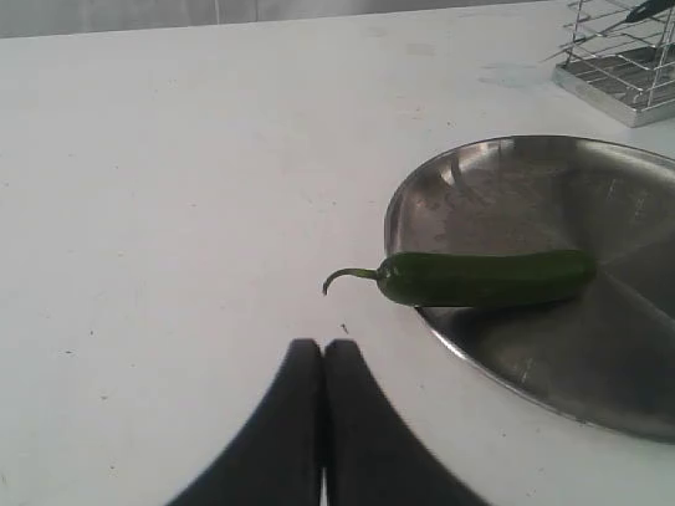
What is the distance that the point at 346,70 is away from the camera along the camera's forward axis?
607 millimetres

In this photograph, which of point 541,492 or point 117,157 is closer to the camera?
point 541,492

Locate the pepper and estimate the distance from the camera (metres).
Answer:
[485, 277], 0.326 metres

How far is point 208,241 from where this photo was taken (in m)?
0.386

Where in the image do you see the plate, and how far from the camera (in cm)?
(615, 347), 32.7 cm

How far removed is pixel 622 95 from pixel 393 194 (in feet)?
0.880

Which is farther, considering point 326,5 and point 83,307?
point 326,5

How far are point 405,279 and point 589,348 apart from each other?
102 mm

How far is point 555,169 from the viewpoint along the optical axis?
1.479 ft

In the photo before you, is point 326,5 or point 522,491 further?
point 326,5

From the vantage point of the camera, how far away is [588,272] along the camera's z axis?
0.348 m

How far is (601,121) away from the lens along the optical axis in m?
0.528

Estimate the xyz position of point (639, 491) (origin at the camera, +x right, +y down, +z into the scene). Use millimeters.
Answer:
(126, 99, 269)

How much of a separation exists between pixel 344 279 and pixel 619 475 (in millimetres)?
166

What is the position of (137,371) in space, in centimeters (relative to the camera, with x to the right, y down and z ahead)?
(-10.0, 5.9, 30.6)

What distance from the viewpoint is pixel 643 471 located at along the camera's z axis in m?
0.276

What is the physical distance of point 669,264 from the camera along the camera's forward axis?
0.373 meters

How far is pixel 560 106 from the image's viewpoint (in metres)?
0.547

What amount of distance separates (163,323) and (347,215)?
143 millimetres
